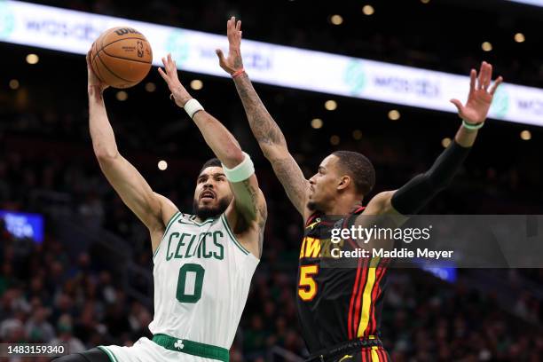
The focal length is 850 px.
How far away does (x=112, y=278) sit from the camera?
15438mm

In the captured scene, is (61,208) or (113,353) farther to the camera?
(61,208)

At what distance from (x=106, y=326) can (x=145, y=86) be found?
11.3 m

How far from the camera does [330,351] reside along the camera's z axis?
5.02 m

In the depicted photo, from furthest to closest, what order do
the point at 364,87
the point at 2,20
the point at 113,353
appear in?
the point at 364,87 → the point at 2,20 → the point at 113,353

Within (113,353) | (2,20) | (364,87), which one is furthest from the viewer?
(364,87)

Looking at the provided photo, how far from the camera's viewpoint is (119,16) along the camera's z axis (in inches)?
646

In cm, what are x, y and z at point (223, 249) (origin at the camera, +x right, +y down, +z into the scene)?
(-33, 47, 580)

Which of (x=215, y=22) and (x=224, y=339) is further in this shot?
(x=215, y=22)

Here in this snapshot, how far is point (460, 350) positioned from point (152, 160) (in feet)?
28.4

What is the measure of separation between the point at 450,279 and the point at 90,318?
38.3 feet

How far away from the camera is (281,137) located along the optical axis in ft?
20.7

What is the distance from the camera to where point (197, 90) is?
22.7 metres

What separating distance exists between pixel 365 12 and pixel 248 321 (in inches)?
463

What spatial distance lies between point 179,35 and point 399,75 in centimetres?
497

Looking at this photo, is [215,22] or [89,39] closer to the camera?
[89,39]

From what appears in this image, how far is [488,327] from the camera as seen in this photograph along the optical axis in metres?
18.2

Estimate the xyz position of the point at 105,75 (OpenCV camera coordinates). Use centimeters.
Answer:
(-121, -77, 618)

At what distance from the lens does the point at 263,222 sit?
6023mm

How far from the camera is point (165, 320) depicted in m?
5.62

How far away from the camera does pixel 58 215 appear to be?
651 inches

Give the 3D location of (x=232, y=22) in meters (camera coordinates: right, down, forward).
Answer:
(-0.27, -1.11, 5.98)

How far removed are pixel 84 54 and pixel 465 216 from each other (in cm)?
1102
